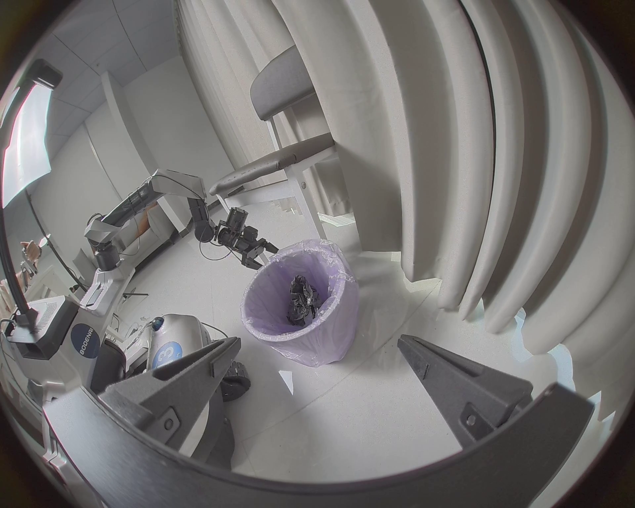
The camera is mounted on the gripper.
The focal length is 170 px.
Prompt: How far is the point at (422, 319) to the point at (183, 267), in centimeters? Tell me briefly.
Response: Roughly 166.3 centimetres.

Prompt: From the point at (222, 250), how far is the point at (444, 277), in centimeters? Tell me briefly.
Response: Estimated: 131.4 centimetres.

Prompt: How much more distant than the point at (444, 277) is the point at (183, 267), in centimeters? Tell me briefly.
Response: 89.6 centimetres.

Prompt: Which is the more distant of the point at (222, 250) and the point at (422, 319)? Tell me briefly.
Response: Looks like the point at (222, 250).

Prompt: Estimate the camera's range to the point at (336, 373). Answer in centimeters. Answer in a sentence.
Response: It's 38.4 centimetres away.

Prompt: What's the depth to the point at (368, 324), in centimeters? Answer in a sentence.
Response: I'd say 45.8 centimetres.

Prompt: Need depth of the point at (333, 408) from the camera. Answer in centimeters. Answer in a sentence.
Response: It's 31.8 centimetres away.

